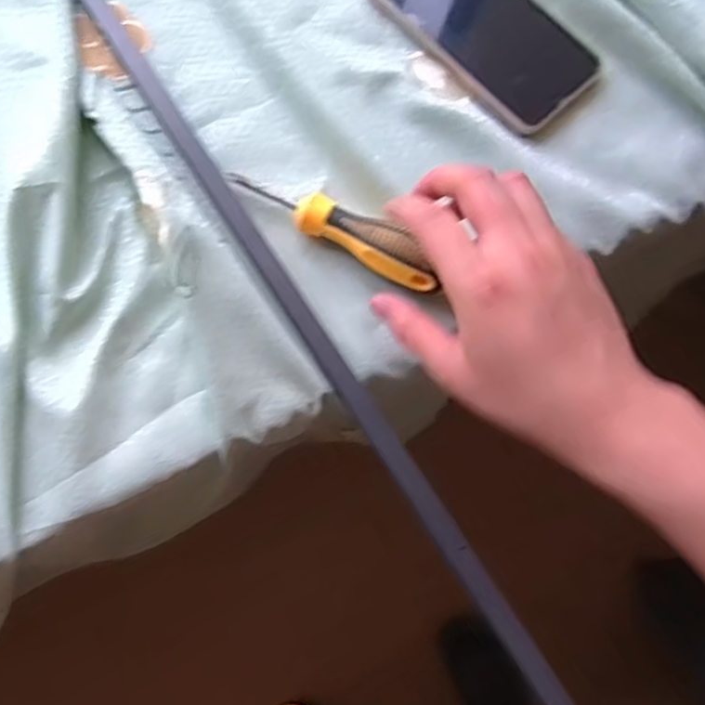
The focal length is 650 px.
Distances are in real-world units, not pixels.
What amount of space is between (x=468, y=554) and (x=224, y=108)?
1.075 ft

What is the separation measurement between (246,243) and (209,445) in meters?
0.130

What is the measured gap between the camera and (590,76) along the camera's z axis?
46.7cm

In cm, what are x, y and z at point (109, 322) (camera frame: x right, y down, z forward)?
(-15.6, -1.9, 39.5)

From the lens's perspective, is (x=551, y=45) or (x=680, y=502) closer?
(x=680, y=502)

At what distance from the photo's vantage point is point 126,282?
1.316 ft

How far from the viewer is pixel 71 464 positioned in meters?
0.371

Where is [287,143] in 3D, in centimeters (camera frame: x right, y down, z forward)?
(-4.6, -14.3, 44.2)

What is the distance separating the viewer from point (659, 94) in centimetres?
47.1

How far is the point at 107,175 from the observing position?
41.5 cm

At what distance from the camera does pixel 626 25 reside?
464mm

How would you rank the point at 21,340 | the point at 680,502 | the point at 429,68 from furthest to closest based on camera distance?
the point at 429,68, the point at 21,340, the point at 680,502

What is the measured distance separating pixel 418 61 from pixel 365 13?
52mm

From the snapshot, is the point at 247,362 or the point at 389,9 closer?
the point at 247,362

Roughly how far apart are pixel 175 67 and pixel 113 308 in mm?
177

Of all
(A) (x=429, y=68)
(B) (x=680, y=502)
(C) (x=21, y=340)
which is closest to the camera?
(B) (x=680, y=502)

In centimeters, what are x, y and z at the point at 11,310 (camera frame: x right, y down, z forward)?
(-21.4, -2.6, 38.1)

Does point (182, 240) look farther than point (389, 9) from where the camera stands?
No

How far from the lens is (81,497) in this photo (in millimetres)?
370

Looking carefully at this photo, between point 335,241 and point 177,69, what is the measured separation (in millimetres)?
169

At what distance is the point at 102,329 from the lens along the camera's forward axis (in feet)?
1.293

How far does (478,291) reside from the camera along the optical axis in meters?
0.311

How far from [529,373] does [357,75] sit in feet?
0.831
